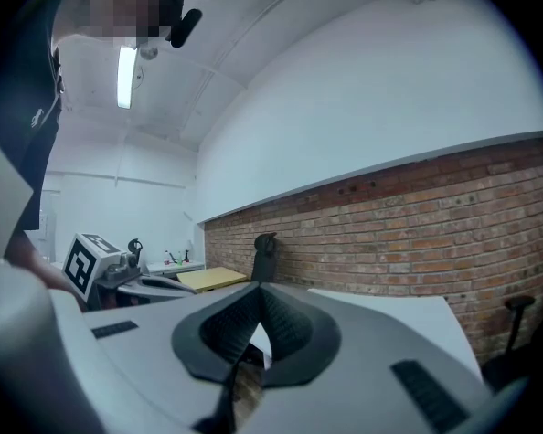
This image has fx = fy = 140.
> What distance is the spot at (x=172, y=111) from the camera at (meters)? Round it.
1.51 meters.
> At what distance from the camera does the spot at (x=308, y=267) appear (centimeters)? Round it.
89 centimeters or so.
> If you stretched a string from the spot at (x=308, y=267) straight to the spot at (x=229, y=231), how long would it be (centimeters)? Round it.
Approximately 104 centimeters.
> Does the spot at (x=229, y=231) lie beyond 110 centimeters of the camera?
yes
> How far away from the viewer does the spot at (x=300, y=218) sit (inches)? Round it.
Roughly 38 inches.
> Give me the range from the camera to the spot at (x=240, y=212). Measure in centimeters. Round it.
That's 146 centimeters.
